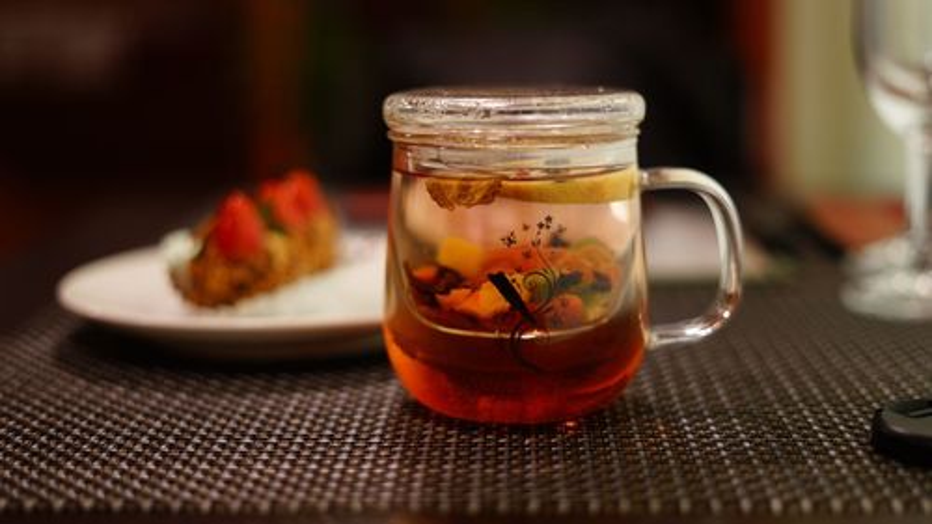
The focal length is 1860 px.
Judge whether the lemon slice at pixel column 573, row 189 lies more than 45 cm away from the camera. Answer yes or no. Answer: Yes
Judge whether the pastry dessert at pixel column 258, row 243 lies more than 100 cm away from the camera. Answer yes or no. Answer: No
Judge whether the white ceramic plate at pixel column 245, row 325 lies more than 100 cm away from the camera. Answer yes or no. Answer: No
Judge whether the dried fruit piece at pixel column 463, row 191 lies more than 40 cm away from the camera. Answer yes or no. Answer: Yes
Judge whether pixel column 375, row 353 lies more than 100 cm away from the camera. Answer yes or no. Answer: No
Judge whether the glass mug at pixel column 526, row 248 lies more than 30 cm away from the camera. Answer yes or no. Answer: Yes
